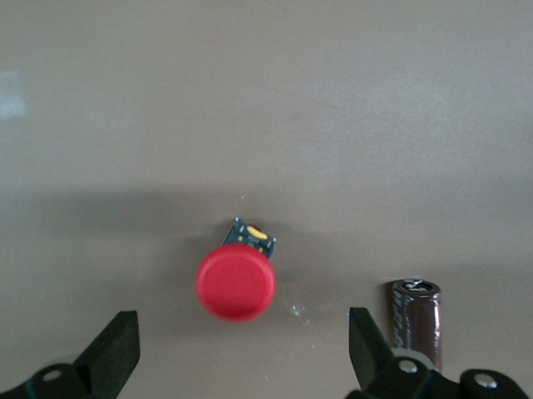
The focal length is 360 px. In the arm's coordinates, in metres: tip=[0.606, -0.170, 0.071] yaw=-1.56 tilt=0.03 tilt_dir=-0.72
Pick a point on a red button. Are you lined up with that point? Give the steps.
Red button: at (235, 281)
Going straight down, the gripper lands at: (246, 303)
Gap right in the image ≈ -0.006 m
Gap up in the image ≈ 0.011 m
Image right, in the arm's axes = (cos(yaw), sin(yaw)) = (cos(-1.56), sin(-1.56)) = (0.011, -1.000)
Image up, in the arm's axes = (-sin(yaw), cos(yaw)) = (1.000, 0.011)
Move = gap right × image right + gap up × image up = -0.006 × (0.011, -1.000) + 0.011 × (1.000, 0.011) = (0.011, 0.006) m
New position = tip + move = (0.606, -0.170) + (0.011, 0.006) = (0.617, -0.164) m
Length of the move = √(0.011² + 0.006²) = 0.013 m
Lined up (within 0.02 m)? 0.013 < 0.02, so yes
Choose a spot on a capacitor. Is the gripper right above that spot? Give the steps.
Capacitor: at (416, 316)
Going straight down, the gripper lands at: (246, 303)
Gap right in the image ≈ 0.109 m
Gap up in the image ≈ -0.034 m
Image right, in the arm's axes = (cos(yaw), sin(yaw)) = (cos(-1.56), sin(-1.56)) = (0.011, -1.000)
Image up, in the arm's axes = (-sin(yaw), cos(yaw)) = (1.000, 0.011)
Move = gap right × image right + gap up × image up = 0.109 × (0.011, -1.000) + (-0.034) × (1.000, 0.011) = (-0.033, -0.109) m
New position = tip + move = (0.606, -0.170) + (-0.033, -0.109) = (0.573, -0.279) m
Length of the move = √((-0.033)² + (-0.109)²) = 0.114 m
Lined up (within 0.02 m)? 0.114 ≥ 0.02, so no
